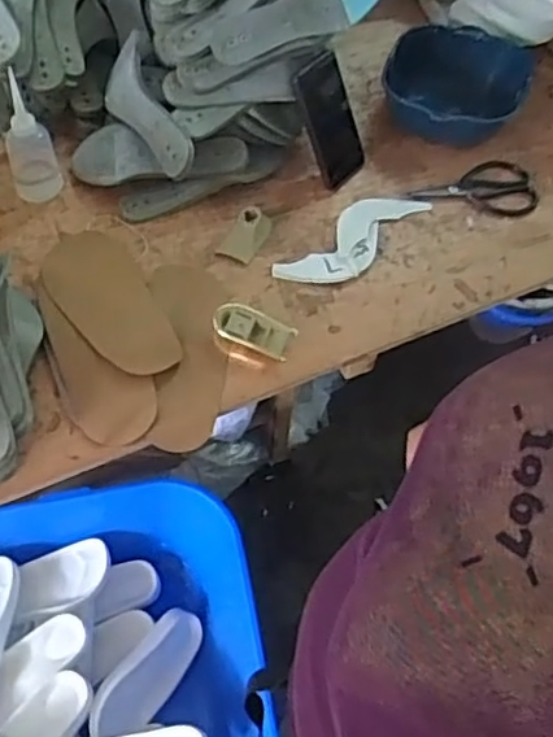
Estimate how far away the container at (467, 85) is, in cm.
106.7
